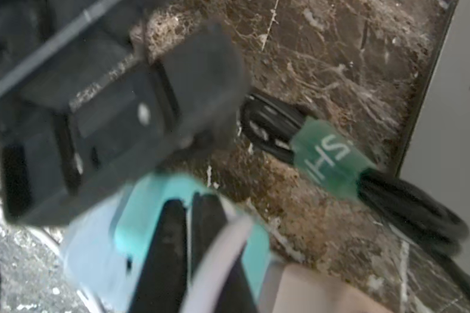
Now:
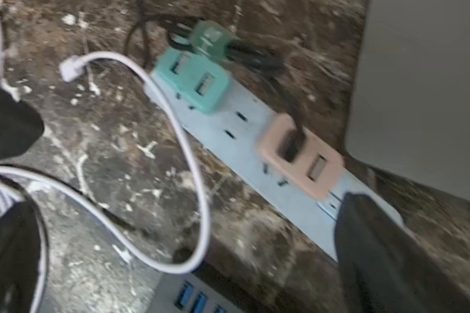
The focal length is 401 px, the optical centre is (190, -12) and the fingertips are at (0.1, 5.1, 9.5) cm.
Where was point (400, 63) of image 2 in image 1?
[465, 124]
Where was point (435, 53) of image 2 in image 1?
out of view
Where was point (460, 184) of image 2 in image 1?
out of view
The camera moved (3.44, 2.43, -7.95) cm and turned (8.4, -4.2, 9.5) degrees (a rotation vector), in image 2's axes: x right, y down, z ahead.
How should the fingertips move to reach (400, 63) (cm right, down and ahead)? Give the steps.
Same point in image 1: (465, 124)
Lens distortion: small
Corrected for the turn = (465, 124) rotated by (-8.4, 4.2, -9.5) degrees = (555, 147)
Shift in x = 555 - 400 = 155 px
Pixels from centre = 555 - 190 = 365 px
Depth = (focal length * move right - pixels from centre * move ahead) / shift = (401 * 3.44 - 365 * (-7.95)) / 155 = (1379.44 - (-2901.75)) / 155 = 4281.19 / 155 = 27.6 cm
Right of the camera ≈ 14.4 cm
Down from the camera ≈ 4.8 cm
Offset = (right, down, depth) - fingertips = (14.4, 4.8, 27.6) - (0.1, 5.1, 9.5) = (14.3, -0.3, 18.1) cm
Would closing now pinch that exact spot? no
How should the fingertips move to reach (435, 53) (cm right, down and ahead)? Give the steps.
Same point in image 1: out of view, so can't triangulate
Estimated depth ≈ 27.7 cm
Right of the camera ≈ 16.9 cm
Down from the camera ≈ 4.2 cm
Offset = (right, down, depth) - fingertips = (16.9, 4.2, 27.7) - (0.1, 5.1, 9.5) = (16.8, -0.9, 18.2) cm
Would closing now pinch that exact spot? no
